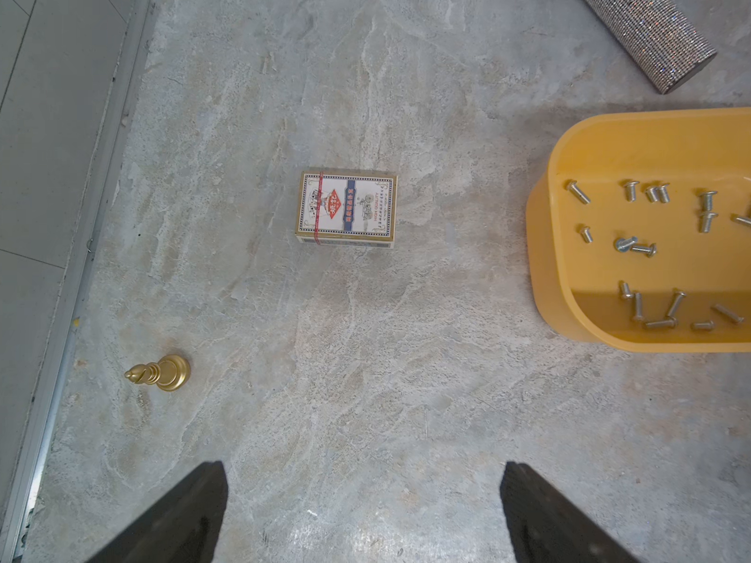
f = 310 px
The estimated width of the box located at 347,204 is 84 mm.
